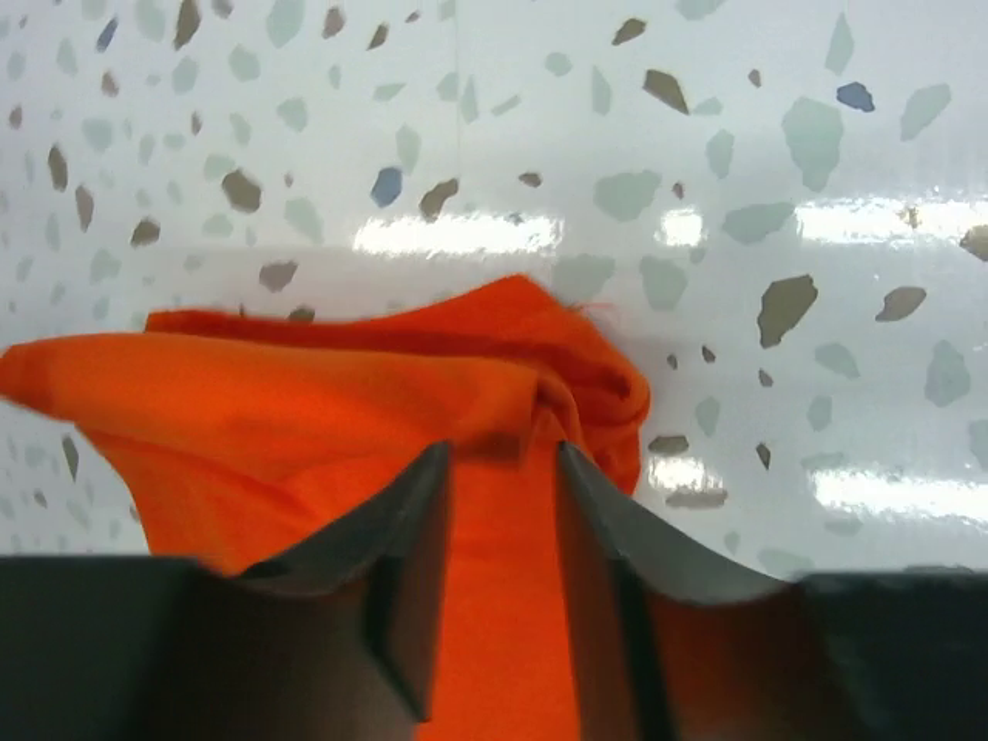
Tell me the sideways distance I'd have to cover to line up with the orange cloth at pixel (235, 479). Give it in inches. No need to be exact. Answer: left by 5
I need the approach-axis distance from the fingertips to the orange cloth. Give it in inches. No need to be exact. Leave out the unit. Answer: 2
